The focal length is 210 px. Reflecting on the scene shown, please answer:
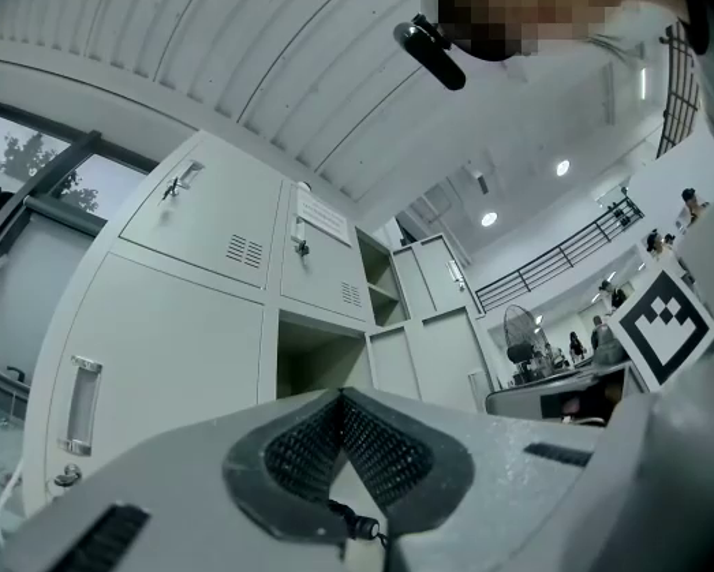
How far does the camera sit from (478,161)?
4000 millimetres

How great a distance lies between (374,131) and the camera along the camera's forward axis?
143.6cm

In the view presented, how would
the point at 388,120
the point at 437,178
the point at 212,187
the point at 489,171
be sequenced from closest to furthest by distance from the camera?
the point at 212,187
the point at 388,120
the point at 437,178
the point at 489,171

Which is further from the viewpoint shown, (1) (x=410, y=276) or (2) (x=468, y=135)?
(2) (x=468, y=135)

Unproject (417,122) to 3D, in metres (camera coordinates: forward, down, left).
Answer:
(1.399, -1.323, -0.512)

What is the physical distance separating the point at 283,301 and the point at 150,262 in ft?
0.771

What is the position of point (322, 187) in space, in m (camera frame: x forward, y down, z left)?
(1.692, -0.869, 0.289)

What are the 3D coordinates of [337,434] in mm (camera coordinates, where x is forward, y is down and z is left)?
(96, 80, 9)

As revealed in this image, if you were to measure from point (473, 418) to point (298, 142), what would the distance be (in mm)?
1867

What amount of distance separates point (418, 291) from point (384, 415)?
0.796m

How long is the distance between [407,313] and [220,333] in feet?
2.236

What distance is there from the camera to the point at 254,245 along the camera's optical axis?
0.388 meters

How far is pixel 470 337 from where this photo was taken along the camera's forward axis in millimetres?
421

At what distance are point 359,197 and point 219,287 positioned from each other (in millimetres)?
1883

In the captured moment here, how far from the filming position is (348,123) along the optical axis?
135.5cm

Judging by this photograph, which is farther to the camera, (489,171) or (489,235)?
(489,235)

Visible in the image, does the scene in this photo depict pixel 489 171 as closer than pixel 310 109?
No

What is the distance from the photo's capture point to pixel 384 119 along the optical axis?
4.469ft

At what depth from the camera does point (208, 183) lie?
36.1 cm

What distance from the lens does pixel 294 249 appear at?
474 millimetres

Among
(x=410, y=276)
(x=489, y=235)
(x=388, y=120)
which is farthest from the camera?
(x=489, y=235)

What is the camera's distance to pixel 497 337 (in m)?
4.757

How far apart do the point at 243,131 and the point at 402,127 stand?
123.7 cm
